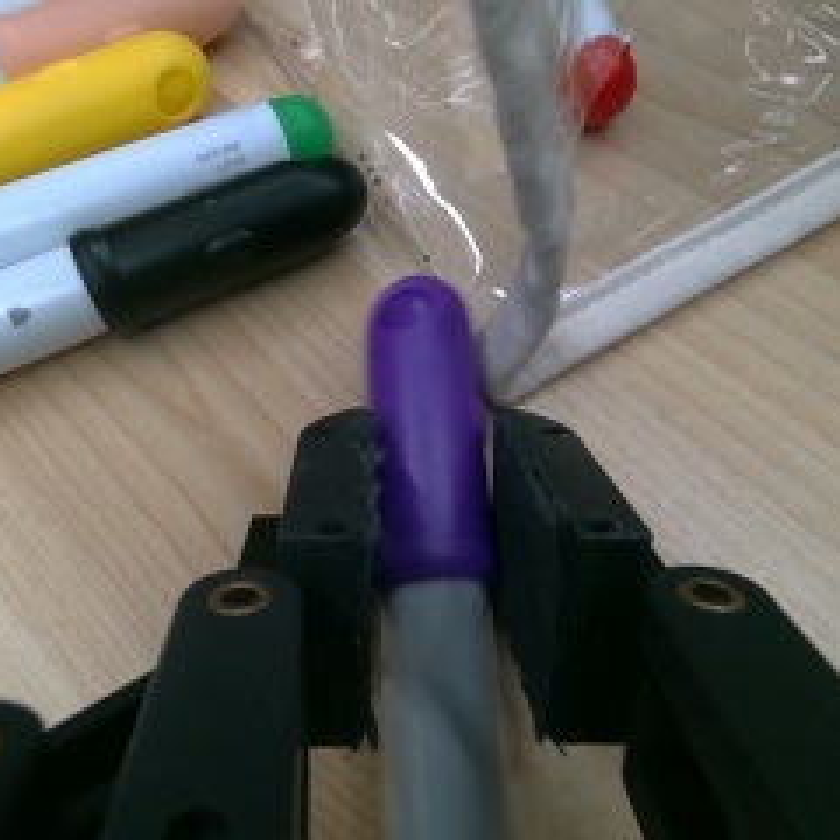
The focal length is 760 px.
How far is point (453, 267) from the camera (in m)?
0.13
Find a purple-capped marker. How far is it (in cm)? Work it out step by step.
Pixel: (418, 334)
Endpoints: (378, 434), (483, 428)
Apparent size = sqrt((483 - 378)^2 + (434 - 428)^2) = 105 px
True size: about 1.3 cm
Distance = focal length * true size / apparent size = 760 * 1.3 / 105 = 9.4 cm
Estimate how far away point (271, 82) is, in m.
0.15
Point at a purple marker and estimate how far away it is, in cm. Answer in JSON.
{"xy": [435, 561], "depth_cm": 8.4}
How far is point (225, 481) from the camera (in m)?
0.12
